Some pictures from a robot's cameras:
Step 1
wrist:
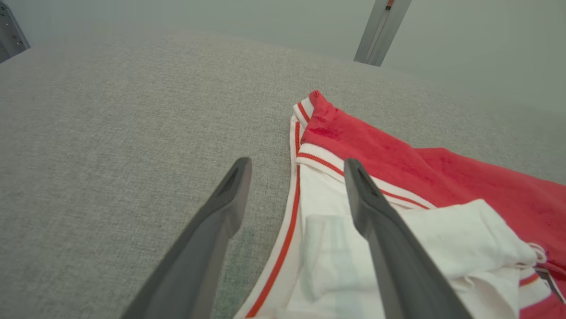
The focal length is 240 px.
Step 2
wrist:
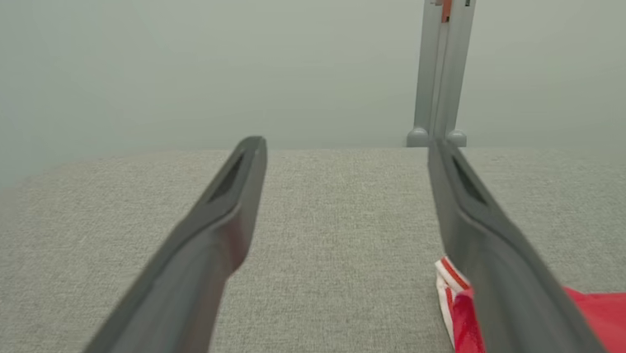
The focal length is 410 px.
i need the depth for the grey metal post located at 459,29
63.2 cm

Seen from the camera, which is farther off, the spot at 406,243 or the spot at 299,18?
the spot at 299,18

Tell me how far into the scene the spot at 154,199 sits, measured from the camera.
36.7 cm

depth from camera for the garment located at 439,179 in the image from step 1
16.5 cm

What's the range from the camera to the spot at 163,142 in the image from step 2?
77.8 cm

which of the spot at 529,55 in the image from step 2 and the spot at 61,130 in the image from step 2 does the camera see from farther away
the spot at 61,130 in the image from step 2

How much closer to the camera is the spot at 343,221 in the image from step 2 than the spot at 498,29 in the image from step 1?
20.4 cm

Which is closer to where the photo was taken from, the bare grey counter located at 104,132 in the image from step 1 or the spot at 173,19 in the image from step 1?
the bare grey counter located at 104,132 in the image from step 1

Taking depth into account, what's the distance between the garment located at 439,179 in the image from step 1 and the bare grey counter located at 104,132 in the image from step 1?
25.0 cm

